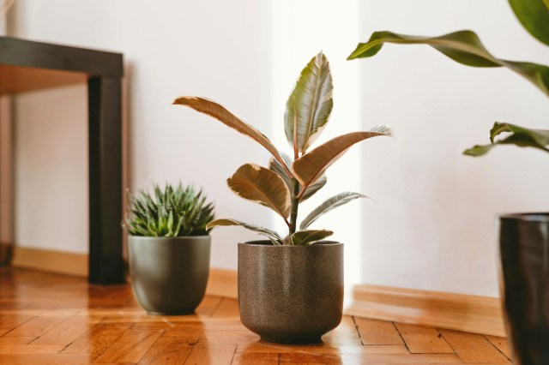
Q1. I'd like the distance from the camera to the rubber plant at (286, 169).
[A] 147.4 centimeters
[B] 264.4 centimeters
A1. A

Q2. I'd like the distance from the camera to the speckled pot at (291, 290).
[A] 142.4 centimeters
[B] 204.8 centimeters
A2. A

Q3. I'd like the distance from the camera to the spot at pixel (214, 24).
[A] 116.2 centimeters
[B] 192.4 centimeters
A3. B

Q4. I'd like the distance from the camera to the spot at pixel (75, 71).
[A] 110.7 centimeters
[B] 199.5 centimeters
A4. B

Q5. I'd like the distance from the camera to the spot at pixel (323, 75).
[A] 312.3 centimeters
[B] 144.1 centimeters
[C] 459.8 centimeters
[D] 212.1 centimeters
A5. B

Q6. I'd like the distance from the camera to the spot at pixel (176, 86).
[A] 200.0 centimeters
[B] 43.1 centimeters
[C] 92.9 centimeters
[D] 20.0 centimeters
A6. A

